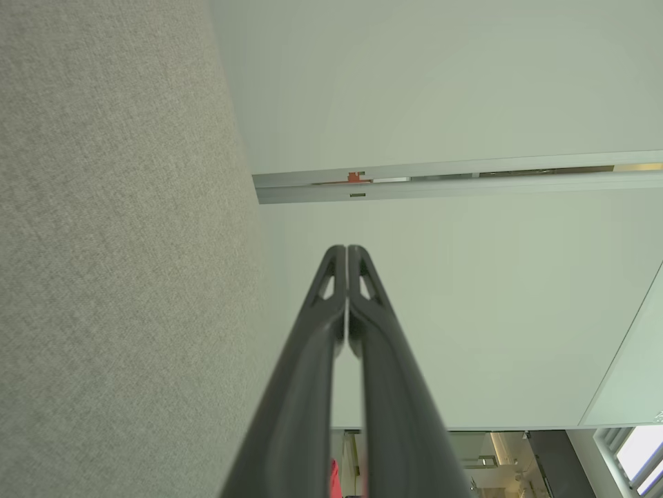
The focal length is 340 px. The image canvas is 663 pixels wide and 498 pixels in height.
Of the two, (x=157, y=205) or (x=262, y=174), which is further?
(x=262, y=174)

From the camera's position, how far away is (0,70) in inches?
5.05

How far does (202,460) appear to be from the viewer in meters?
0.271

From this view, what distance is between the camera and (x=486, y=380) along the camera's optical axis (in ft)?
3.463

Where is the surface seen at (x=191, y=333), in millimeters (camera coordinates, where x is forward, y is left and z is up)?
(262, 108, -65)

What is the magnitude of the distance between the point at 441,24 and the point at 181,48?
49.4 cm

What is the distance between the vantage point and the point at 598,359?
0.967m

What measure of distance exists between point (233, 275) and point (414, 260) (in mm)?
582

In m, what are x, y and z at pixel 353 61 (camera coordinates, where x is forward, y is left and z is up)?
(0.607, -0.041, 0.347)

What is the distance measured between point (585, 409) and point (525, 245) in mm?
712

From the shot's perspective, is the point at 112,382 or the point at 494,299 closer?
the point at 112,382

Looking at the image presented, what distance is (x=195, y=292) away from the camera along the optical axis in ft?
0.875

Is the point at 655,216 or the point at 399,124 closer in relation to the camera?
the point at 399,124

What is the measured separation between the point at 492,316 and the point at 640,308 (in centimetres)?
38.9

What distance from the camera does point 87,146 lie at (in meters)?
0.170

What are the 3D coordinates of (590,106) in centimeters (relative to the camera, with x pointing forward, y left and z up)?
(61.7, -49.6, 27.2)

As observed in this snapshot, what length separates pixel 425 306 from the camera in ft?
2.993

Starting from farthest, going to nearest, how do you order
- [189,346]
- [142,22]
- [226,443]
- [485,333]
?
[485,333] → [226,443] → [189,346] → [142,22]

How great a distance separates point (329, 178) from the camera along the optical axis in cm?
73.9

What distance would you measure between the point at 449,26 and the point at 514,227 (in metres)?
0.450

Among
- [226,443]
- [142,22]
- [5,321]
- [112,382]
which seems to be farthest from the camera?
[226,443]

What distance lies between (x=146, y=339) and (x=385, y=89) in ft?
1.947

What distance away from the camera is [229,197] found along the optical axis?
338 millimetres
